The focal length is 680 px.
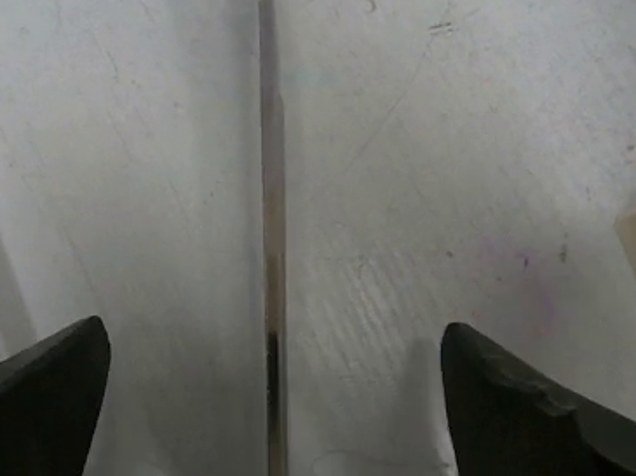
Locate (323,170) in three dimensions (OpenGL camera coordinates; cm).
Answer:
(0.1, 1.7, -17.4)

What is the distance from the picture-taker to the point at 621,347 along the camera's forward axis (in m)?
0.17

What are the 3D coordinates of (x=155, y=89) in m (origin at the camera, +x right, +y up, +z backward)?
(-0.042, 0.038, -0.176)

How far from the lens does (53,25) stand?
7.01 inches

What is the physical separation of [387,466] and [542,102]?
10.1 cm

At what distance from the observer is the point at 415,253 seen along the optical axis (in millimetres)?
171

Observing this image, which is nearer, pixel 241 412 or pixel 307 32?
pixel 241 412

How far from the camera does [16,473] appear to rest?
10.1cm

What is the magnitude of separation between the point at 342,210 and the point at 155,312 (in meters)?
0.05

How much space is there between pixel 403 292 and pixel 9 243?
0.10 m

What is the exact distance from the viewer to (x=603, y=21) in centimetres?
18.6

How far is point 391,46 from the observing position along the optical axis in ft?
0.60

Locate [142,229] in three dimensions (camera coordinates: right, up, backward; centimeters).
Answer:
(-4.4, 0.2, -16.8)

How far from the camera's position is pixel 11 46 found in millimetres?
176

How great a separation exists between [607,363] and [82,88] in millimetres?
149

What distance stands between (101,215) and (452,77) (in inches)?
3.80

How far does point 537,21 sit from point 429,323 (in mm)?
86

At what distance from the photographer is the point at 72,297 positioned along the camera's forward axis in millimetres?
164

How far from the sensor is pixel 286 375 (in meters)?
0.16
